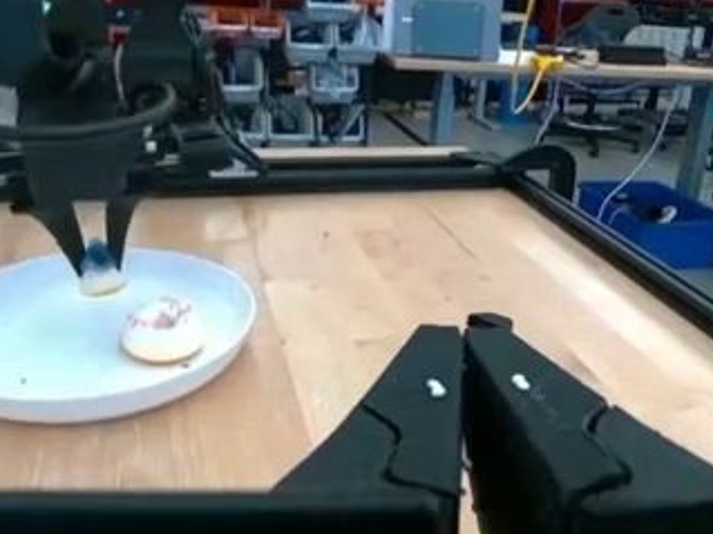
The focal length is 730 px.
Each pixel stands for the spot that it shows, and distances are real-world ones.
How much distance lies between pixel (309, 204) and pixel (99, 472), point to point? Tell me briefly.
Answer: About 16.8 inches apart.
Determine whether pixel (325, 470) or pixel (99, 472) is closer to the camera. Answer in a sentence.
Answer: It looks like pixel (325, 470) is nearer.
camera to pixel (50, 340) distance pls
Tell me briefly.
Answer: Roughly 18.0 inches.
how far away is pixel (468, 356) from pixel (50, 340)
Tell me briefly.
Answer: Close to 16.5 inches.
